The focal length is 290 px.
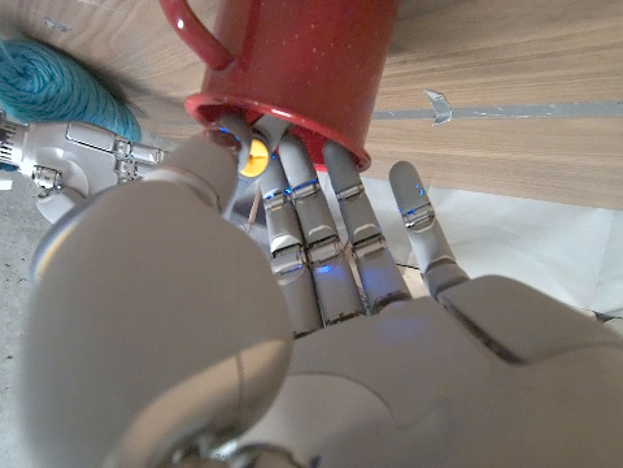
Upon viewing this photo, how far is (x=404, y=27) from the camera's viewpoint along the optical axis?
17.7 cm

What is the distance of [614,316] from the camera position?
1.222ft

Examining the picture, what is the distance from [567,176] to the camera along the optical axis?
0.32 metres

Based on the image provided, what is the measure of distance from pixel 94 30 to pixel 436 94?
299mm

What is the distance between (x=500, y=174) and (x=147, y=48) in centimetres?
40.4

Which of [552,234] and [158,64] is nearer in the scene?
[158,64]

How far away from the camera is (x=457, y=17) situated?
16.0cm

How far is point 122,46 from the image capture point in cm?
27.2

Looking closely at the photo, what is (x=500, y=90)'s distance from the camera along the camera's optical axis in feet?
0.68

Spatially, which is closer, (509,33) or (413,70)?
(509,33)

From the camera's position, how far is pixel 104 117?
394 millimetres

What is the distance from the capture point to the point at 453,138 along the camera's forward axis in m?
0.30

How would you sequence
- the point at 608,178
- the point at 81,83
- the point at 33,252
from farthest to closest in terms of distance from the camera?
1. the point at 33,252
2. the point at 81,83
3. the point at 608,178

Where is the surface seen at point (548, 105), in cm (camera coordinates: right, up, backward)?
(16.5, 8.2, -21.0)

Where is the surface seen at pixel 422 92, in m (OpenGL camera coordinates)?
(0.088, 0.103, -0.237)

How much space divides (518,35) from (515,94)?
0.188ft

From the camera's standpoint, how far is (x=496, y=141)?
283mm

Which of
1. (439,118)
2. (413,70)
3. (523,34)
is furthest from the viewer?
(439,118)

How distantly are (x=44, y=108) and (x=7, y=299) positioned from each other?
1.722 ft

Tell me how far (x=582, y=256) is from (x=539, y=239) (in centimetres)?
4.8

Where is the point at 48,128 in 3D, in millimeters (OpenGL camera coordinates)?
(-309, 114, -332)

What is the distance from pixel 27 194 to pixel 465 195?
860mm

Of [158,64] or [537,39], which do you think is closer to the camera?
[537,39]
